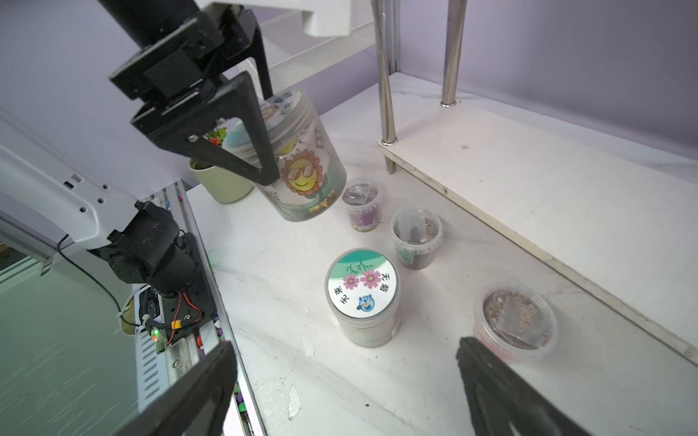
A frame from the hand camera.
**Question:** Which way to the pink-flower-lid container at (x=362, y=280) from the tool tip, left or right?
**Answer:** right

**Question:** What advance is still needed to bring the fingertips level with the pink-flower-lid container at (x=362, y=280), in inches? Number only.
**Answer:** 5.8

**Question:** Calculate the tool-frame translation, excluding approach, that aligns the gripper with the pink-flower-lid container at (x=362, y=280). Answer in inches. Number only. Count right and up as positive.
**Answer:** [0.7, -3.7]

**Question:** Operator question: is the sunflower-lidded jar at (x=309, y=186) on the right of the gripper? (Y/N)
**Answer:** N

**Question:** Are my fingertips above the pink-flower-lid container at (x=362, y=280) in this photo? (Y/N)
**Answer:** N

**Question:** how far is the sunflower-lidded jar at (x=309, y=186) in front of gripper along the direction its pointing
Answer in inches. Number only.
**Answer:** 5.5

